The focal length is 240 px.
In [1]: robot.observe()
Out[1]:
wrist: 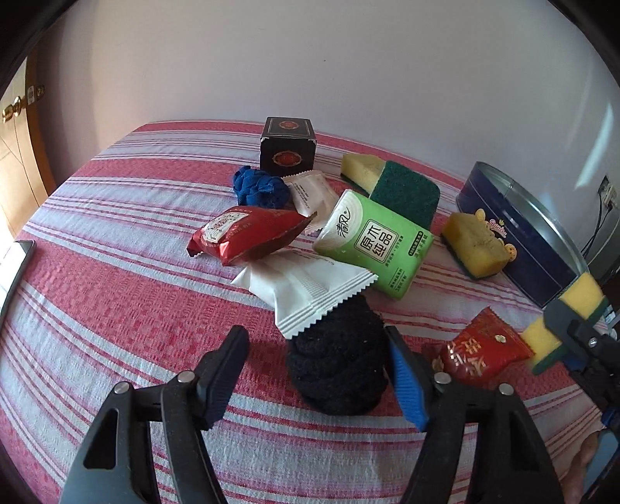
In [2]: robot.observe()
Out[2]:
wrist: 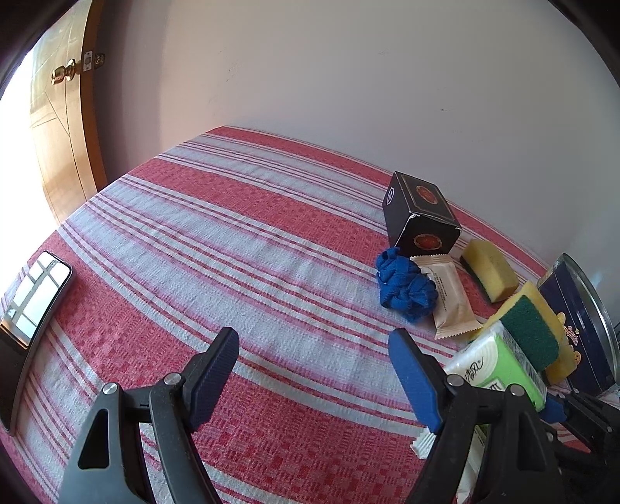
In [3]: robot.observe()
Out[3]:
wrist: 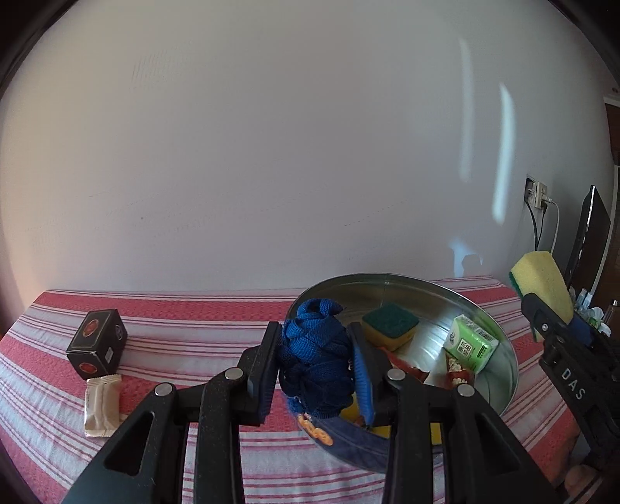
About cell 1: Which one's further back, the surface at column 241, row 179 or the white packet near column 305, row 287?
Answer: surface at column 241, row 179
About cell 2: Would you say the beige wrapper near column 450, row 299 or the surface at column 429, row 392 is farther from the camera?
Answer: beige wrapper near column 450, row 299
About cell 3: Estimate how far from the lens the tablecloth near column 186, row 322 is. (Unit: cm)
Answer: 30.6
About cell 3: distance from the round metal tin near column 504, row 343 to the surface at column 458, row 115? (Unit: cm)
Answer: 41.9
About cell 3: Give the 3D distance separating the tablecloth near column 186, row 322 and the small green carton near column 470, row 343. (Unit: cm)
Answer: 38.3
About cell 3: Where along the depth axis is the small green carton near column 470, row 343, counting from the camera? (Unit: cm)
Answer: 23.4
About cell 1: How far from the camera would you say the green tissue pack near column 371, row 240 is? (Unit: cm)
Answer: 14.4
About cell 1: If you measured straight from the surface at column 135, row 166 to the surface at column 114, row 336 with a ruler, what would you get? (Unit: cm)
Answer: 24.2
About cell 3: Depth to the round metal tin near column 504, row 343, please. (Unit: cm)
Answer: 20.1
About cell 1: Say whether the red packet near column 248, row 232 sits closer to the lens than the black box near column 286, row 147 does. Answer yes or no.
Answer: yes
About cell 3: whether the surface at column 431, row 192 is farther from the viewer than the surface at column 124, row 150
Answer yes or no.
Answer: yes
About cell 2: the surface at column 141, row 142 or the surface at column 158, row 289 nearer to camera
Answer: surface at column 158, row 289
